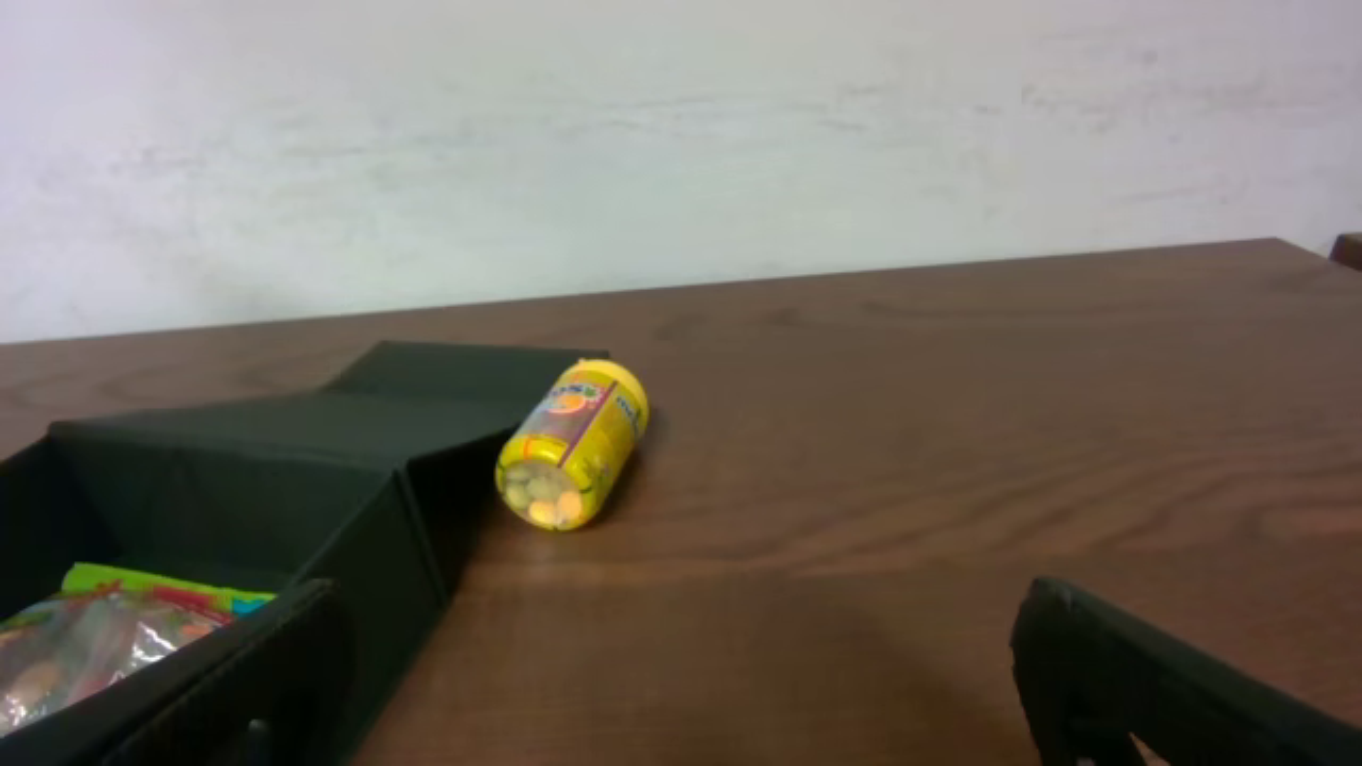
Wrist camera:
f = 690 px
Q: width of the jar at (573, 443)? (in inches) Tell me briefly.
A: To grasp the jar at (573, 443), the gripper must open about 2 in.
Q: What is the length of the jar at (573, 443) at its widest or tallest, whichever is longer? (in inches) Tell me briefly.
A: At its longest, the jar at (573, 443) measures roughly 4 in.
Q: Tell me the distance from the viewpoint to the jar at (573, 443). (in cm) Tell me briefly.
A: From the lens, the jar at (573, 443) is about 33 cm away.
